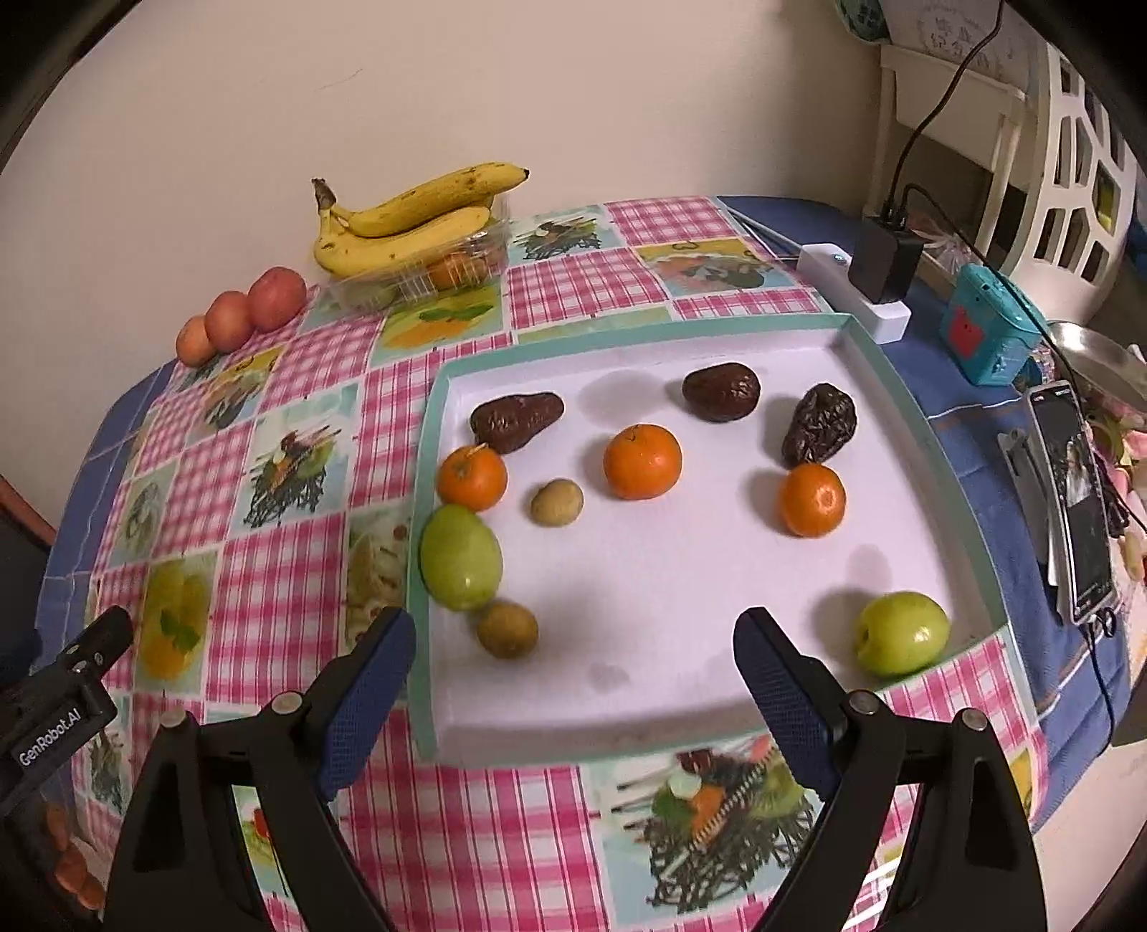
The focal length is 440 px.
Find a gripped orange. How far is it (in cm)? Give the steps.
Location: (472, 477)
Edges: (440, 465), (506, 487)
Size in pixels = sqrt((506 - 440)^2 + (487 - 465)^2) = 70 px
Actual size: about 3.7 cm
Depth = focal length * actual size / size in pixels = 440 * 3.7 / 70 = 23.3 cm
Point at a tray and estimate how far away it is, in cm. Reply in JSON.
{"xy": [635, 593], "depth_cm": 20.5}
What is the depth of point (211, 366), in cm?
41.8
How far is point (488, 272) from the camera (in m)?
0.362
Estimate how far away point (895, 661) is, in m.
0.142
